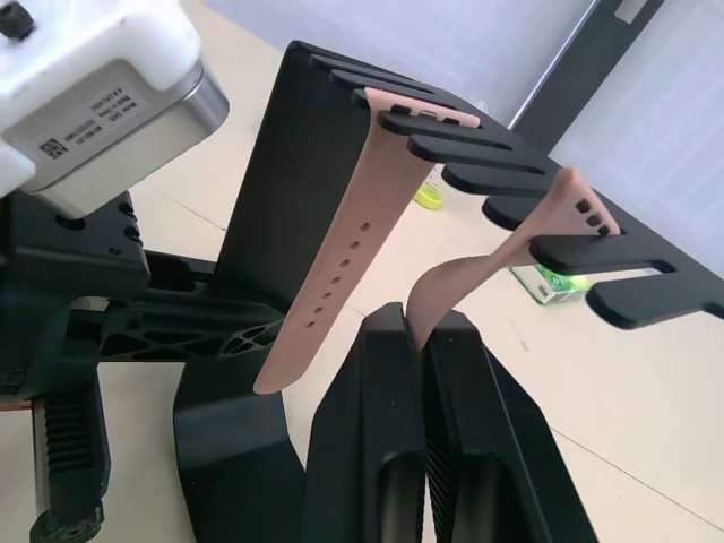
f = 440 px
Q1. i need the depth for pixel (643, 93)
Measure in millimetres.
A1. 689 millimeters

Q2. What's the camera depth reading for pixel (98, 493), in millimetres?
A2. 112 millimeters

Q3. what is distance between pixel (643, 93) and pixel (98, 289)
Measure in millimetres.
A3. 817 millimeters

